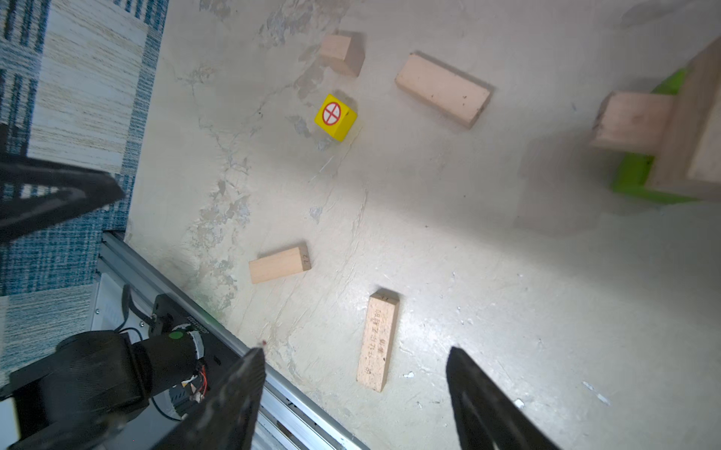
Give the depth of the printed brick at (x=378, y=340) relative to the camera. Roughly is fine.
9 in

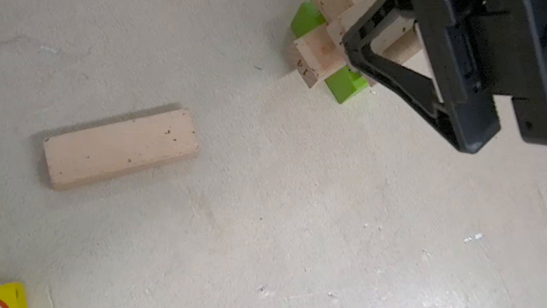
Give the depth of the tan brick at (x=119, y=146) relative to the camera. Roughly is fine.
10 in

